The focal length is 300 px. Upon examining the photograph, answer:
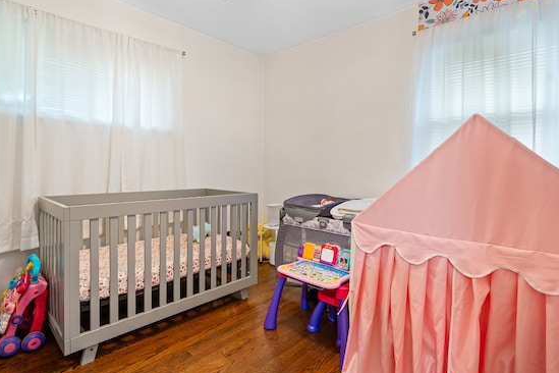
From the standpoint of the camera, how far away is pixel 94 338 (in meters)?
1.56

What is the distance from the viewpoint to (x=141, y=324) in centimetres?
176

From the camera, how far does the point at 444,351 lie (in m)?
1.11

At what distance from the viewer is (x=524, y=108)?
2001 millimetres

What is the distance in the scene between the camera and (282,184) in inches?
136

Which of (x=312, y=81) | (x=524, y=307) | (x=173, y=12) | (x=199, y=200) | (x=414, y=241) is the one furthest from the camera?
(x=312, y=81)

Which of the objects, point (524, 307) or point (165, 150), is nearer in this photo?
point (524, 307)

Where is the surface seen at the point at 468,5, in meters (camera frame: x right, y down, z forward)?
(1.36, -1.30, 2.19)

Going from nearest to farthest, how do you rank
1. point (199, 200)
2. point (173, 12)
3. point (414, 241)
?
1. point (414, 241)
2. point (199, 200)
3. point (173, 12)

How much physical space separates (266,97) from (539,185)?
2988 mm

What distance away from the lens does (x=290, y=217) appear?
2.54 metres

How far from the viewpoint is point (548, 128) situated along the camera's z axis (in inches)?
75.5

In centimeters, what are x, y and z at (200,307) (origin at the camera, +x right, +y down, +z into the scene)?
(-60, 90, 223)

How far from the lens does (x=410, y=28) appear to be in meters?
2.46

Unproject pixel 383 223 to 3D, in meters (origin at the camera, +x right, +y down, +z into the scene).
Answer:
(0.43, 0.16, 1.28)

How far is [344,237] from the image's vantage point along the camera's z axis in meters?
2.24

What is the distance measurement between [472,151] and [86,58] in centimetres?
247

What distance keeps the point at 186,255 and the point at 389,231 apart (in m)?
1.39

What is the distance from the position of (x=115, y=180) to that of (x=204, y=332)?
1328mm

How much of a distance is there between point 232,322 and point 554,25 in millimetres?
2762

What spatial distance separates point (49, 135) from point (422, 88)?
277cm

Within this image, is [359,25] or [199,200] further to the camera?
[359,25]

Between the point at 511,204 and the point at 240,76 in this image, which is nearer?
the point at 511,204
